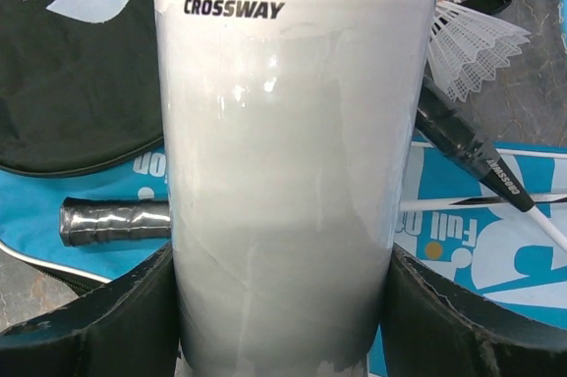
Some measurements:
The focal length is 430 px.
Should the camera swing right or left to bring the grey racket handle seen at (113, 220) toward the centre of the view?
Left.

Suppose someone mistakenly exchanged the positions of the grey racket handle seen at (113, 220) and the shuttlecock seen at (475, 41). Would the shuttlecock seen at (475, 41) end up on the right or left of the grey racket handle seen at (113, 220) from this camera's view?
Left.

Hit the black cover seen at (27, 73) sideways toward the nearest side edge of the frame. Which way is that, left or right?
Left.

